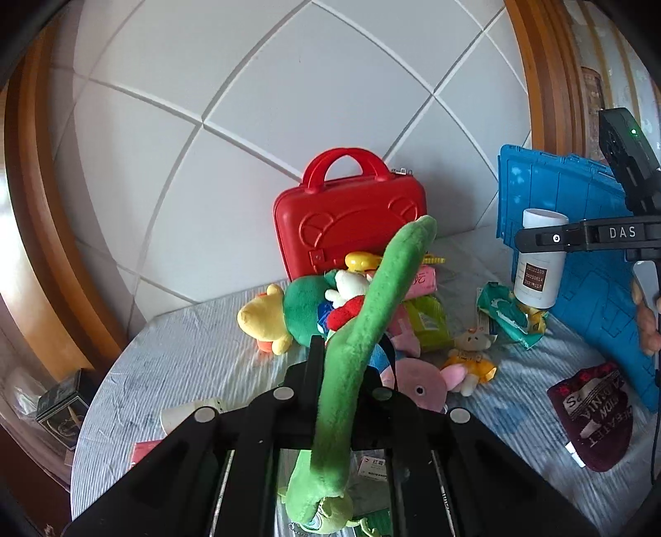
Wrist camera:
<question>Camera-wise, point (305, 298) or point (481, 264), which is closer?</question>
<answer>point (305, 298)</answer>
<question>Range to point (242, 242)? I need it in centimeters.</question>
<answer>58.6 centimeters</answer>
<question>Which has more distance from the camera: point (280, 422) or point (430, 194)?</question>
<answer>point (430, 194)</answer>
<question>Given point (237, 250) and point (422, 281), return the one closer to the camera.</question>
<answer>point (422, 281)</answer>
